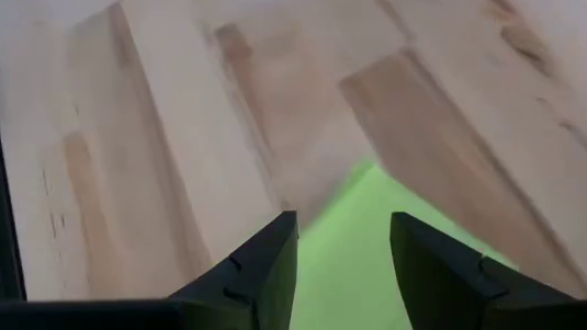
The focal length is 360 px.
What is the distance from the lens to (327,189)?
0.510ft

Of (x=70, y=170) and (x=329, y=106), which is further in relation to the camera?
(x=70, y=170)

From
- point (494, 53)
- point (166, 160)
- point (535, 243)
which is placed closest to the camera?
point (535, 243)

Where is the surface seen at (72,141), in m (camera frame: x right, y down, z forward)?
(-0.120, -0.013, 0.201)

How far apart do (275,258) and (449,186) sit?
96 millimetres

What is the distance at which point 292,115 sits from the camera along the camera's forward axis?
0.170 meters

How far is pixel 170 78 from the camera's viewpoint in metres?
0.195

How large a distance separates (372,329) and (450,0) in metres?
0.151

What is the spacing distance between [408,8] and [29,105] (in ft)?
0.724

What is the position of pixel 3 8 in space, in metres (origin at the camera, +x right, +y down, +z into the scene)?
(-0.194, -0.105, 0.250)

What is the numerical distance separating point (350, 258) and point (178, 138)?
0.340 ft

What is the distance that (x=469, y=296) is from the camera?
2.38 inches

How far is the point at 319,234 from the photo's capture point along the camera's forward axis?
0.151 metres

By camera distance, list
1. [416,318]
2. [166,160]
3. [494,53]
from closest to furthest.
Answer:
[416,318], [494,53], [166,160]

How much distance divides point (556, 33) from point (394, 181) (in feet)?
0.313

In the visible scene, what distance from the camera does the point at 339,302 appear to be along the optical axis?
0.465ft

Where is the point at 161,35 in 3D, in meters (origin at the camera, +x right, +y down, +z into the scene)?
(-0.074, -0.073, 0.206)

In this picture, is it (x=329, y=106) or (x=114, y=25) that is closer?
(x=329, y=106)

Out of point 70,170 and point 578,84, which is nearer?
point 578,84

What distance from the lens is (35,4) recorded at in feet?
0.797

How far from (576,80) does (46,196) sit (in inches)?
10.21

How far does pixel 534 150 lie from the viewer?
0.136 meters

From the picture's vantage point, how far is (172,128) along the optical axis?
186mm
